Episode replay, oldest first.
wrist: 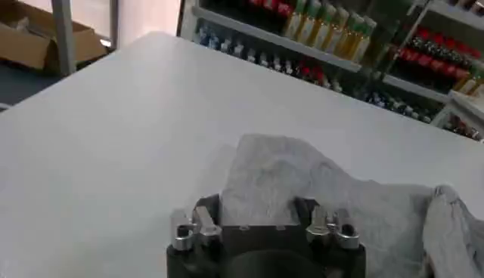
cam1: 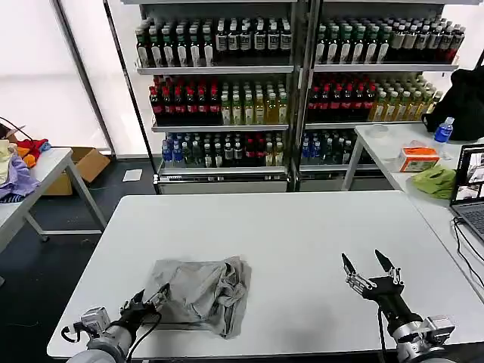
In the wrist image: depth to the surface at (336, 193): 28 cm
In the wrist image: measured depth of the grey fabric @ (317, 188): 27 cm
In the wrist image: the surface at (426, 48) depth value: 123 cm
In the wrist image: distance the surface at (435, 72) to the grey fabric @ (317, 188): 143 cm
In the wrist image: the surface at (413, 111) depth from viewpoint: 141 cm
